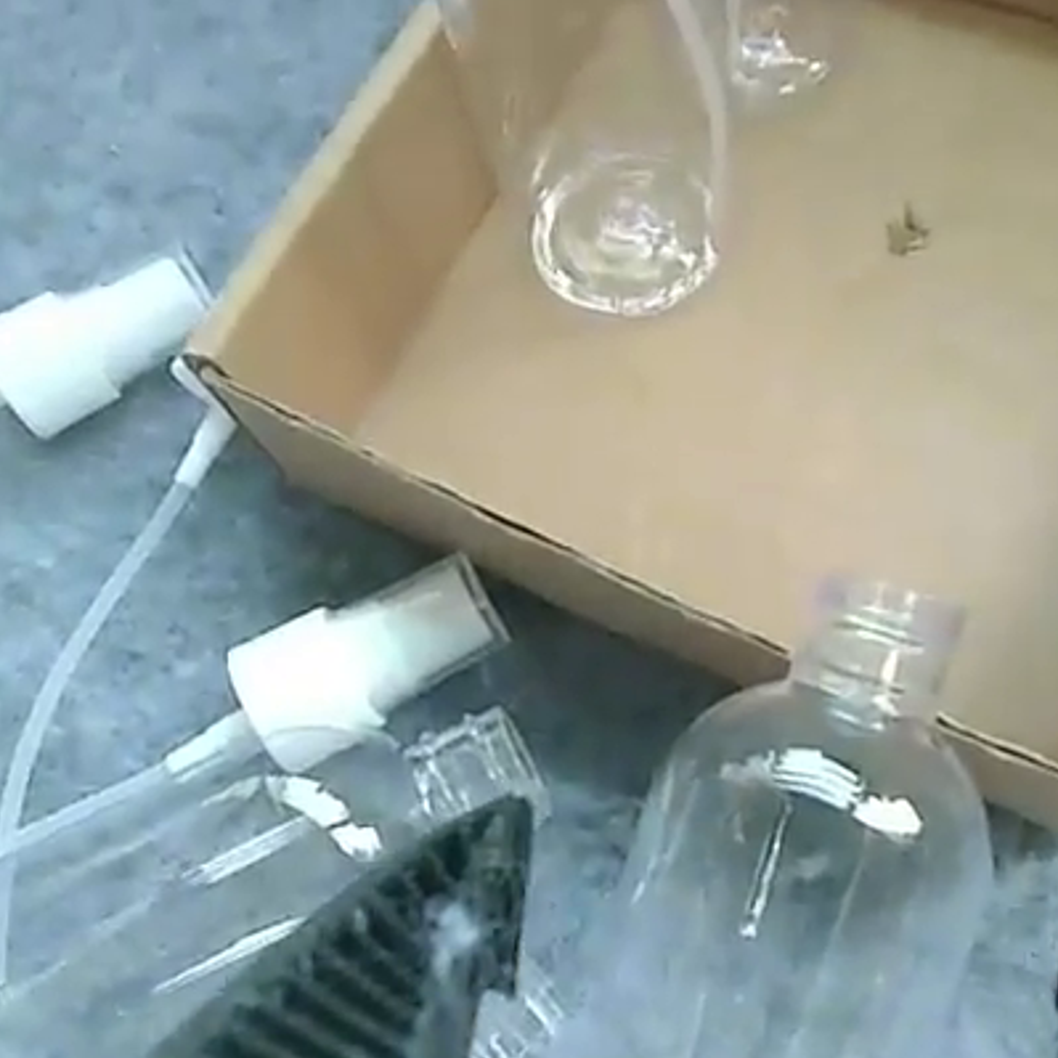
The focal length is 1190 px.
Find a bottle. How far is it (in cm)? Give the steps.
Pixel: (595, 78)
Edge pixels: (489, 145), (727, 145)
Span in the image = 727 − 489 = 238 px
Physical span ≈ 4.6 cm
Distance from the camera = focal length × physical span / span in the image = 1190 × 4.6 / 238 = 23.0 cm
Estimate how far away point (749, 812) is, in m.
0.139
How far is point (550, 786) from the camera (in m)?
0.194
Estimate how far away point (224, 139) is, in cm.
25.2
